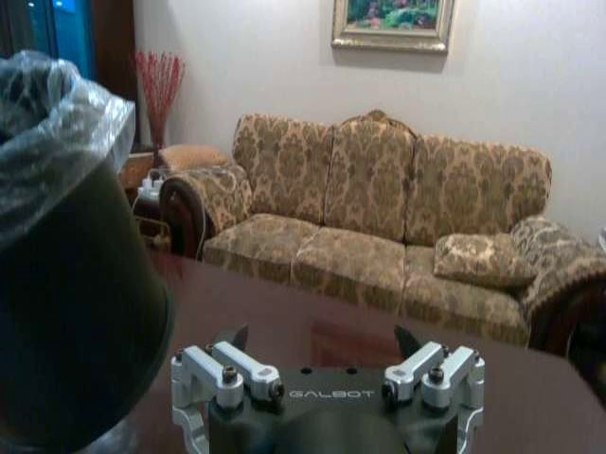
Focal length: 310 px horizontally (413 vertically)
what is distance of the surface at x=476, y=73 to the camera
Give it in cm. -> 200 cm.
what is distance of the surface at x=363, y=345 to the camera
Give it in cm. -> 92 cm.
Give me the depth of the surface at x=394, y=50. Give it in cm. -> 211 cm.
